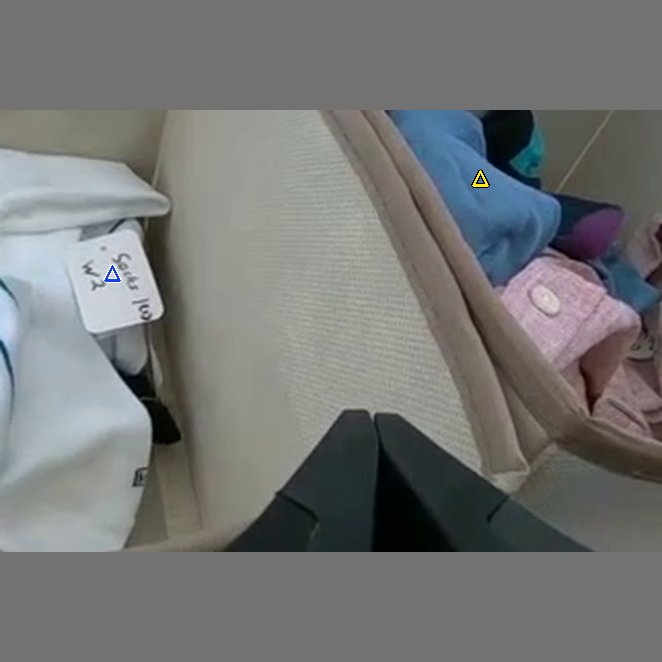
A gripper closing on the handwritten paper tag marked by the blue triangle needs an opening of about 3.8 cm.
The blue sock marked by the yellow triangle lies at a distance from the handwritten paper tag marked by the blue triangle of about 18.1 cm.
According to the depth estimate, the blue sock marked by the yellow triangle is 31.6 cm from the camera.
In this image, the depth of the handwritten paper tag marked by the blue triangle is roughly 31.6 cm.
